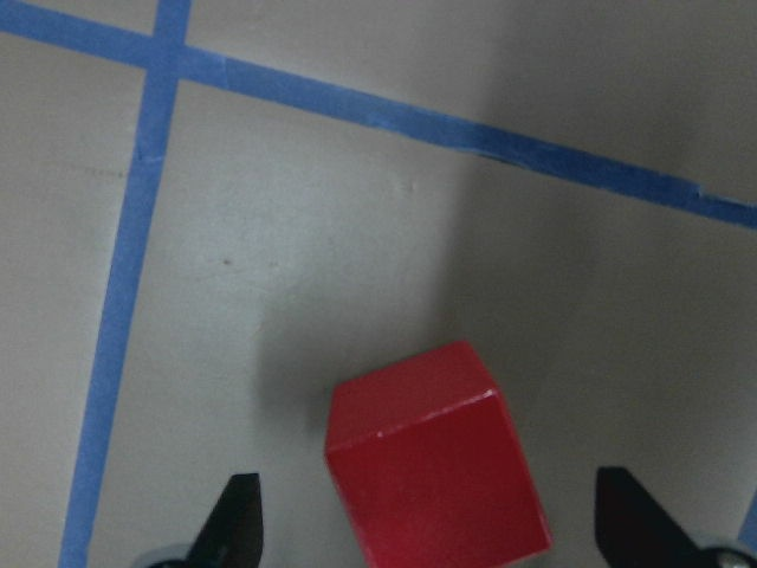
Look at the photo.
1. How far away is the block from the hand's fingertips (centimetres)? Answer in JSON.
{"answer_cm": 2.5}
